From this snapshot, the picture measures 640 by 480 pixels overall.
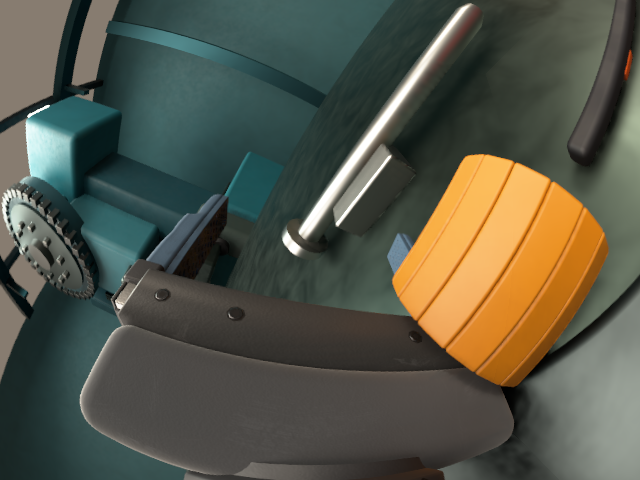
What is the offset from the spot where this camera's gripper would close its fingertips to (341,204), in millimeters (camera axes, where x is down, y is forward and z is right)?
(-25, 67, 24)

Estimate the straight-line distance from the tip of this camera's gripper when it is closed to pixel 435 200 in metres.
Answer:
0.086

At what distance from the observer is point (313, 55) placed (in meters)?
2.525

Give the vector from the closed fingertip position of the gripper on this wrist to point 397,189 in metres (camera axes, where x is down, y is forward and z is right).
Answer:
(-0.034, 0.038, 0.068)

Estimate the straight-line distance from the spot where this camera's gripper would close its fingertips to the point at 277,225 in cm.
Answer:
45.8

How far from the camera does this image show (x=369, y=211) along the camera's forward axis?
204 mm

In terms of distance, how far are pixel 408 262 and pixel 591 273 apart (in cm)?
5.8

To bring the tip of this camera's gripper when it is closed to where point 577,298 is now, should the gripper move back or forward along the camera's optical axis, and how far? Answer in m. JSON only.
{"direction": "back", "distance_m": 0.115}

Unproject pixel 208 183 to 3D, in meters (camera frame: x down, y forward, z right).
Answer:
(-0.928, 3.675, -1.832)

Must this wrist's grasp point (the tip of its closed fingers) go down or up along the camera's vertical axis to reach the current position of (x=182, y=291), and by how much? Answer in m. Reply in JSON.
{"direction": "down", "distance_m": 0.021}

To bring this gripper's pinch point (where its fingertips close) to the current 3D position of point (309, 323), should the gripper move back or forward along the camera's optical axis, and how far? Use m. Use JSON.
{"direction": "back", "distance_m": 0.092}

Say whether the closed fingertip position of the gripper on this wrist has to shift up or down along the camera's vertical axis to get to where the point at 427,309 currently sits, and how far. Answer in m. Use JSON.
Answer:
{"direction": "down", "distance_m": 0.026}

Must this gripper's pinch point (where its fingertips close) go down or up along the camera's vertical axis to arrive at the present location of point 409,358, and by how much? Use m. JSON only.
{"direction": "down", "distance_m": 0.039}

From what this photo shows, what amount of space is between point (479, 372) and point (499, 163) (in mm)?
54

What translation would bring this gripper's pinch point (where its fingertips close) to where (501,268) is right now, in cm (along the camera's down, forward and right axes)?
(1.4, -10.7, 4.6)

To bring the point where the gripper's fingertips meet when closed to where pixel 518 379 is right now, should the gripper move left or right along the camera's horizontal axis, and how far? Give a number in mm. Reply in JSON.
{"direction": "right", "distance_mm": 61}

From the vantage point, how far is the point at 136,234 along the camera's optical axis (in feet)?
4.531

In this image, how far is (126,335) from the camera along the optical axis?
0.040 metres

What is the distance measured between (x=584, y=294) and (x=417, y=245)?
5.6 cm

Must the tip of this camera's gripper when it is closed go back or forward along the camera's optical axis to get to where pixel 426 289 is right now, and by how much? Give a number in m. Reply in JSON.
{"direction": "back", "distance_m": 0.092}
